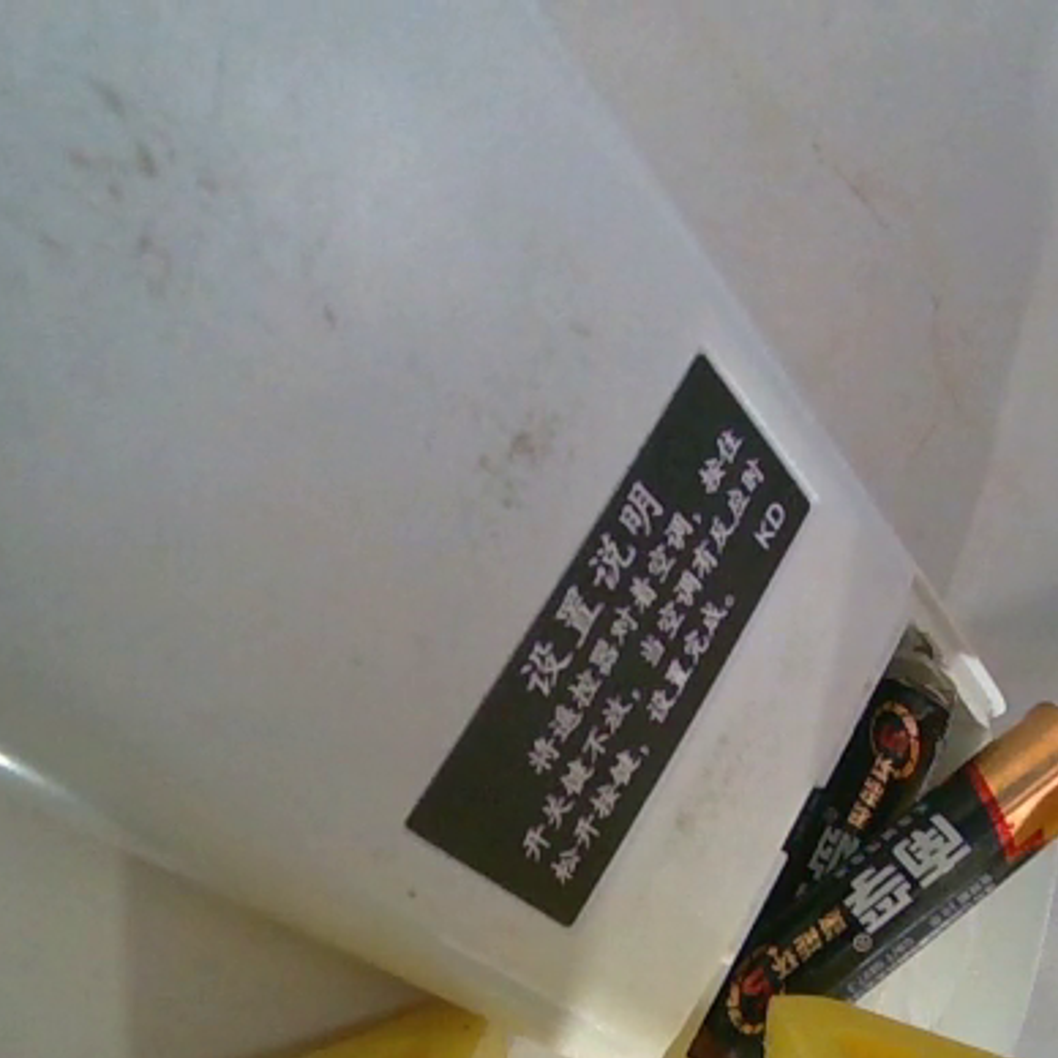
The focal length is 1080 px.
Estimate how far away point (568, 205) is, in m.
0.07
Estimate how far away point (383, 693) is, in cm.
6.2
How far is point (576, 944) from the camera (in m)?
0.07
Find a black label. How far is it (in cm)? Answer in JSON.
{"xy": [552, 770], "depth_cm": 7.0}
